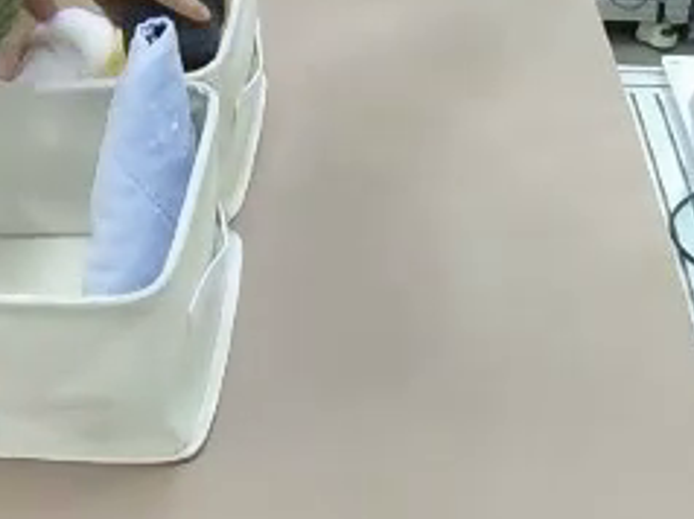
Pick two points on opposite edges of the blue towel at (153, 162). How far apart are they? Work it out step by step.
True size: about 5.8 cm
Endpoints: (100, 151), (191, 170)
Size in pixels = sqrt((191 - 100)^2 + (170 - 151)^2) = 93 px
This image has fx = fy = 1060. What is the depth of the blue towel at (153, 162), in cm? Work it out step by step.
Depth = focal length * true size / size in pixels = 1060 * 5.8 / 93 = 66.1 cm
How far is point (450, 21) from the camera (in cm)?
100.6
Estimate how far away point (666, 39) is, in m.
2.742
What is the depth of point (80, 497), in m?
0.635
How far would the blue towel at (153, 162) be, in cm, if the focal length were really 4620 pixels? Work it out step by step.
Depth = focal length * true size / size in pixels = 4620 * 5.8 / 93 = 288.1 cm
